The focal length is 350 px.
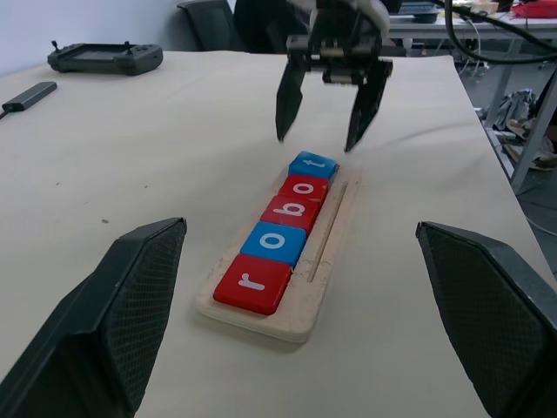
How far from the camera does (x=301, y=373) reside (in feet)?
0.47

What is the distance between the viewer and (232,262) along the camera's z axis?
7.05 inches

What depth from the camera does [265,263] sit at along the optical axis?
0.584ft

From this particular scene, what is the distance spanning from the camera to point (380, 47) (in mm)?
259

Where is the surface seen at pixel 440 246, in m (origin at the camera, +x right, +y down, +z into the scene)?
(0.042, 0.009, 0.089)

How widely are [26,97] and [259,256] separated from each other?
464 millimetres

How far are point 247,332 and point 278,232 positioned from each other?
2.41 inches

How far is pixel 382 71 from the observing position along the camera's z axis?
0.26 meters

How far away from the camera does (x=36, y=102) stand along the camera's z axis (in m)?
0.47

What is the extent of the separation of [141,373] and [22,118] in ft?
1.59

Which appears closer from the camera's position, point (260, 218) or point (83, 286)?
point (83, 286)

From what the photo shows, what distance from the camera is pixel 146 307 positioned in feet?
0.23

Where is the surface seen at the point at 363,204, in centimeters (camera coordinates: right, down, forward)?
(5.9, -0.6, 24.1)

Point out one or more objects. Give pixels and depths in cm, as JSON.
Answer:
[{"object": "wooden tray", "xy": [325, 282], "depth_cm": 17.2}]

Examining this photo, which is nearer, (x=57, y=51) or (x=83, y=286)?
(x=83, y=286)

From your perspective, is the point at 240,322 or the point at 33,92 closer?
the point at 240,322

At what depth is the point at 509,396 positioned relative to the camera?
63 mm

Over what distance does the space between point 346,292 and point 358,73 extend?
180 mm
